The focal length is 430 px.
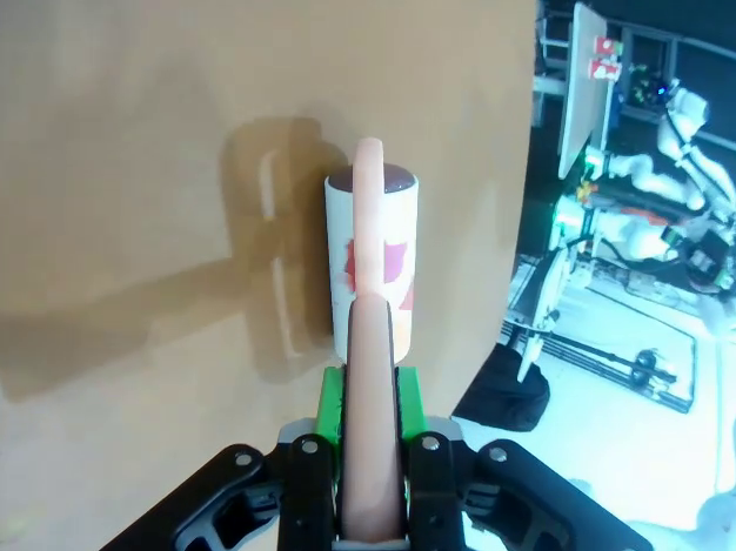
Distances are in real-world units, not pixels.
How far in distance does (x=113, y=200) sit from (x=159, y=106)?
0.03m

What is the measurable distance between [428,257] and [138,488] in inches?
10.15

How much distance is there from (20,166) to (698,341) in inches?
185.55

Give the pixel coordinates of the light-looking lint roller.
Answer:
(390, 243)

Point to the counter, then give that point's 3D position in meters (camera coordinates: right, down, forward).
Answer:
(132, 167), at (-0.074, -0.034, 0.117)

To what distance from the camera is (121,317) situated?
12.9cm

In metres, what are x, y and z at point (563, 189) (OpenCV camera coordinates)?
(0.753, -0.331, 1.501)

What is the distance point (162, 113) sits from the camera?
120mm

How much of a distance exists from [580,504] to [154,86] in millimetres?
166

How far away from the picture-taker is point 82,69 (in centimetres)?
9.2

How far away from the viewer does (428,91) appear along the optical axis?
0.26 meters

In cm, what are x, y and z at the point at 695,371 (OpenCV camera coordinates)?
(302.4, 88.1, 303.3)

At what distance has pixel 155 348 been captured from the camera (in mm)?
144

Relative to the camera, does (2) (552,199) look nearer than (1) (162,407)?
No

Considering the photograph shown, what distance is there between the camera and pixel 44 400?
0.348 ft

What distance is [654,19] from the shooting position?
2712 millimetres

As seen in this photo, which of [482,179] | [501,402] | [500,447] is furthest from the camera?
[501,402]

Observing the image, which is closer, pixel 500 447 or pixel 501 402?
pixel 500 447

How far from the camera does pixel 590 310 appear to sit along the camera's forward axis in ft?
12.45
